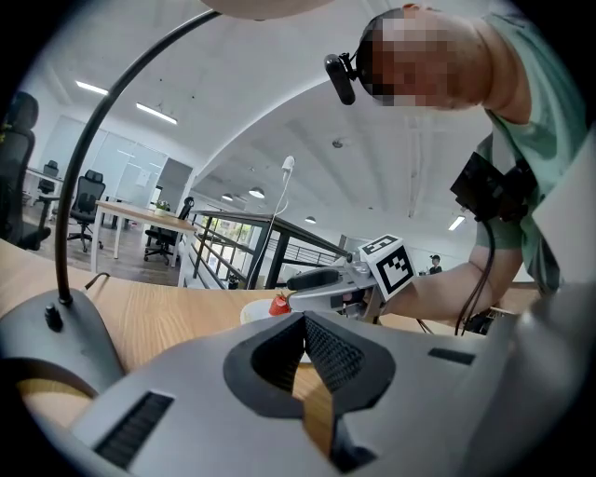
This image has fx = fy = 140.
In this image, the depth of point x=328, y=177 is roughly 4.76 metres.
The camera is separated from point x=265, y=155 by 4.29 metres.
The camera is separated from point x=196, y=132 by 2.97 metres.
distance from point x=196, y=132 to point x=417, y=177 is roughly 6.20 metres
